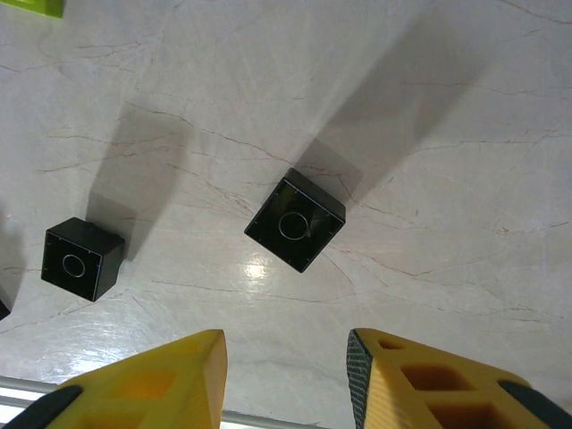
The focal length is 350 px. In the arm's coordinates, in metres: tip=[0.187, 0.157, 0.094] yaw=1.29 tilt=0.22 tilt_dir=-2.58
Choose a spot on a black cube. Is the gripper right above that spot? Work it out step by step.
Black cube: pixel (295, 219)
Where the gripper would land: (310, 252)
Offset right in the picture ≈ -0.006 m
Offset up in the picture ≈ 0.015 m
Picture right, in the arm's axes = (cos(yaw), sin(yaw)) = (cos(1.29), sin(1.29)) = (0.277, 0.961)
Picture up, in the arm's axes = (-sin(yaw), cos(yaw)) = (-0.961, 0.277)
Move = offset right × picture right + offset up × picture up = -0.006 × (0.277, 0.961) + 0.015 × (-0.961, 0.277) = (-0.016, -0.002) m
Goal = tip + move = (0.187, 0.157) + (-0.016, -0.002) = (0.171, 0.155) m
Distance to move = √((-0.016)² + (-0.002)²) = 0.016 m
Lined up (within 0.02 m)? 0.016 < 0.02, so yes
